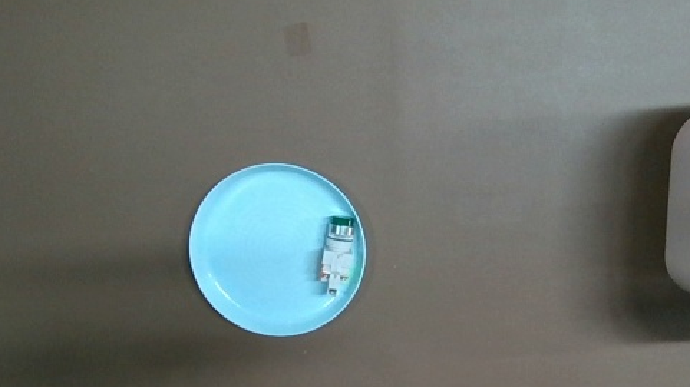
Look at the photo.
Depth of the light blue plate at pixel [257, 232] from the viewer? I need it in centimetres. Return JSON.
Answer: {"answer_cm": 59}
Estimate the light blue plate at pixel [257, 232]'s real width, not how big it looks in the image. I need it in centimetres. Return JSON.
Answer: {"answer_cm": 18}
